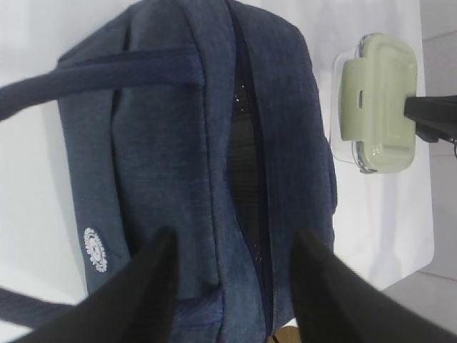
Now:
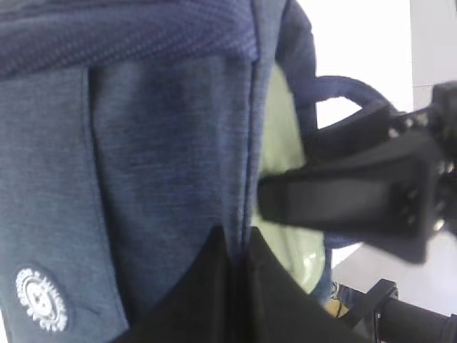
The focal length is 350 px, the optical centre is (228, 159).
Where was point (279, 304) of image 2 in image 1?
on the gripper
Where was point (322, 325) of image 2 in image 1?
on the gripper
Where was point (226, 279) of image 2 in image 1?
on the gripper
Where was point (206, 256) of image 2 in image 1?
on the gripper
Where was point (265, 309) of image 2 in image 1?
on the gripper
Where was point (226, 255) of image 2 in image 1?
on the gripper
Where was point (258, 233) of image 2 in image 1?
on the gripper
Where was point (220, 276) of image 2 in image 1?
on the gripper
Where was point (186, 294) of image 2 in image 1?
on the gripper
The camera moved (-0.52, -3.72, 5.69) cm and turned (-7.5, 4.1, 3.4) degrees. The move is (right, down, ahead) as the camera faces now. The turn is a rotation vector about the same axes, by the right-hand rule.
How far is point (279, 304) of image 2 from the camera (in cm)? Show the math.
In image 1: it moves with the camera, so can't triangulate
Estimated depth ≈ 7.4 cm
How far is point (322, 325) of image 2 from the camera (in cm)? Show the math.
In image 1: it moves with the camera, so can't triangulate
Estimated depth ≈ 6.6 cm
